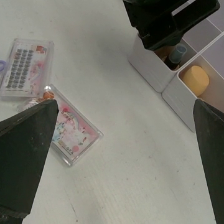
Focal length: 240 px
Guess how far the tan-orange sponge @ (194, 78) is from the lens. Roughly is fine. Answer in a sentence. The camera is 15 inches from the tan-orange sponge @ (194, 78).
